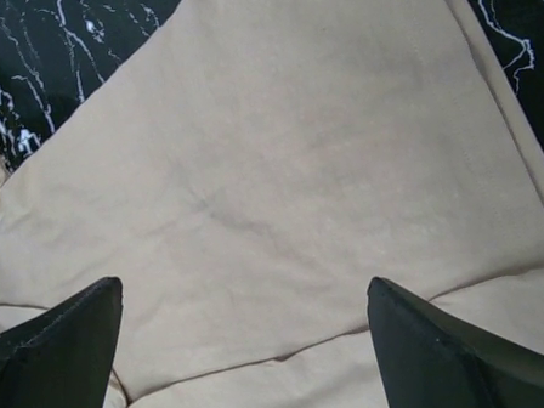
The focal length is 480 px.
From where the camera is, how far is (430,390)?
0.327ft

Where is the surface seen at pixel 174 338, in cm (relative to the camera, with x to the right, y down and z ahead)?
(-8.2, 11.3, 39.1)

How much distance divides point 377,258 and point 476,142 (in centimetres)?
8.5

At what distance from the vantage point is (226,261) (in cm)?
34.0

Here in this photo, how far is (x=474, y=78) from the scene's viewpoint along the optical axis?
0.235 meters

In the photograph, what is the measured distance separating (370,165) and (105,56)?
0.212 meters

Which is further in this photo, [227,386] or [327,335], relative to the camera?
[227,386]

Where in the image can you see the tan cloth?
[256, 173]

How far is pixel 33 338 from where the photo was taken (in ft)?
0.301

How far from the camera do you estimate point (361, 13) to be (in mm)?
253

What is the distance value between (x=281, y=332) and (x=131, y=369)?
182 millimetres

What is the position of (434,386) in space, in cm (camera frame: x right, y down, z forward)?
(3.3, 3.8, 9.7)

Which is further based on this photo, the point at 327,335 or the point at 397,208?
the point at 327,335

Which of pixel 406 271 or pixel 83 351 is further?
pixel 406 271

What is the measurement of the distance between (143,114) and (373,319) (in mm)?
253

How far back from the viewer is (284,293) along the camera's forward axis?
1.058 feet

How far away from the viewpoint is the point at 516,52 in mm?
225

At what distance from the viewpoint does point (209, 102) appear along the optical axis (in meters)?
0.311
